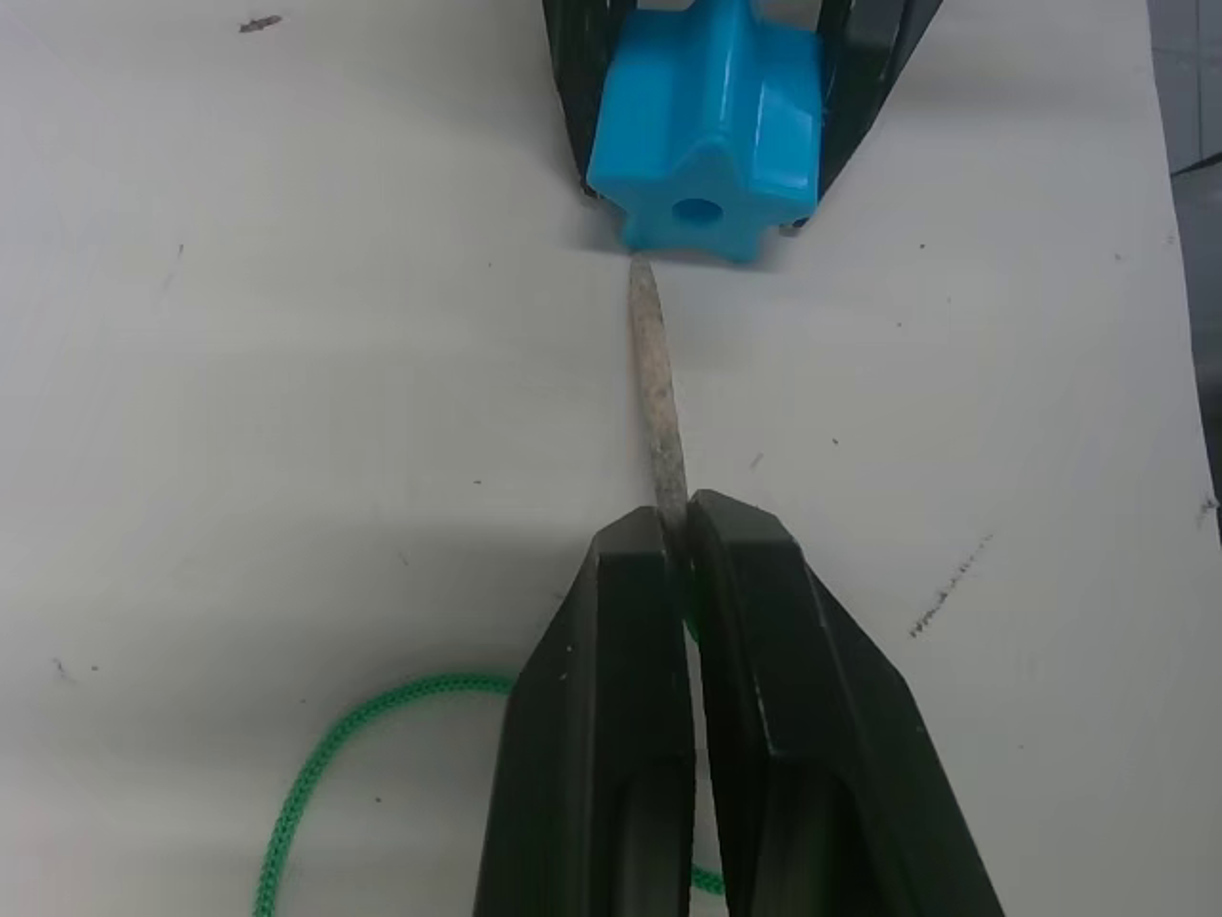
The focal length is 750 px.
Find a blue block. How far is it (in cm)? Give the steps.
Position in the image: (711, 119)
Edges: (599, 114), (817, 139)
Span in the image = √((817 - 599)² + (139 - 114)²) = 219 px
True span ≈ 3.2 cm
Distance from the camera = focal length · true span / span in the image = 750 · 3.2 / 219 = 11.0 cm
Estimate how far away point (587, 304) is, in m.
0.127
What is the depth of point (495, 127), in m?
0.135
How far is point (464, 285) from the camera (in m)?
0.128
